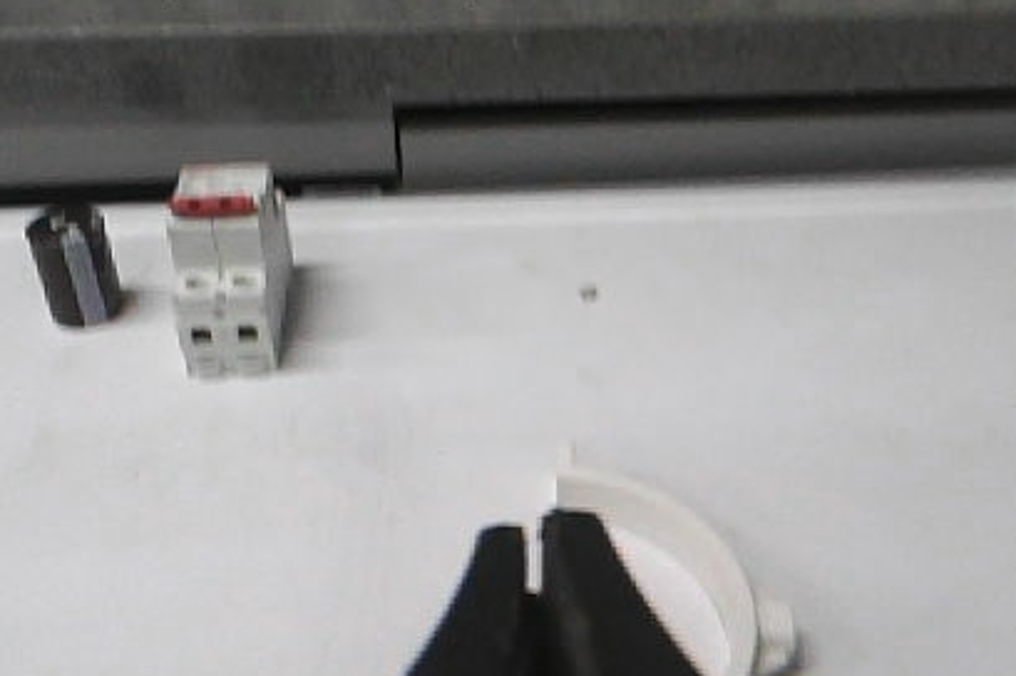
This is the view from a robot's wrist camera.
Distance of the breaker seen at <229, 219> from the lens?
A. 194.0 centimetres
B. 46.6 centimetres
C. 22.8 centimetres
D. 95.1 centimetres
B

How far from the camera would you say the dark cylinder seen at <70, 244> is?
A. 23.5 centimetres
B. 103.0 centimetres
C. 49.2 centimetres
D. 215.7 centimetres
C

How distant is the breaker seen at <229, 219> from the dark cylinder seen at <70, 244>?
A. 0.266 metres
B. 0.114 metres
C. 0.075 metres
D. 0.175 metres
C

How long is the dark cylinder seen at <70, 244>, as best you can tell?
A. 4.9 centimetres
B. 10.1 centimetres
A

